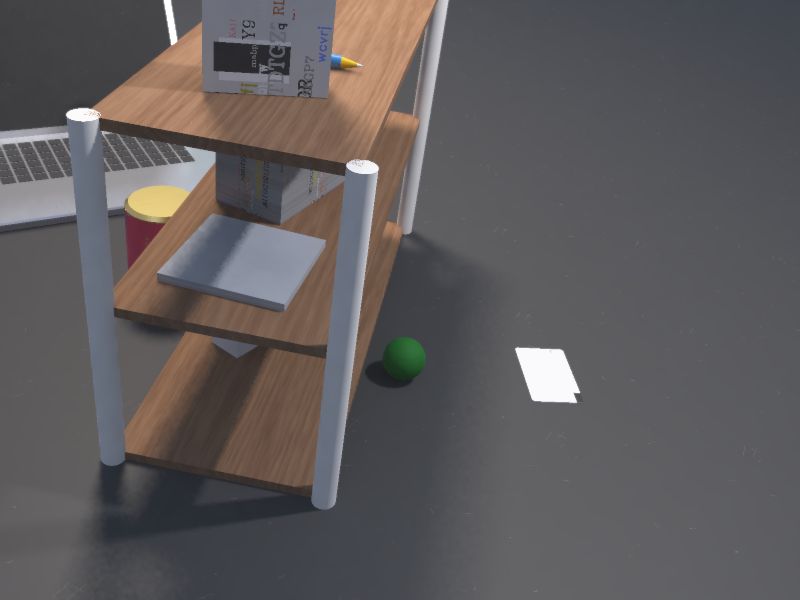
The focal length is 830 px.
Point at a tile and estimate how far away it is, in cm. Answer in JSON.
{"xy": [243, 262], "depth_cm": 67.1}
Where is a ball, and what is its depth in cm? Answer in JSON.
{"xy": [404, 358], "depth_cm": 80.7}
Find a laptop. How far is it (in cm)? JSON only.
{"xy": [64, 77], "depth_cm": 115.1}
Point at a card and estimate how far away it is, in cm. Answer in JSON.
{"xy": [548, 375], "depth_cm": 87.0}
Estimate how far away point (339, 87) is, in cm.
62.7
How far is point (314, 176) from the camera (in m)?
0.77
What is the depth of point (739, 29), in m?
2.20
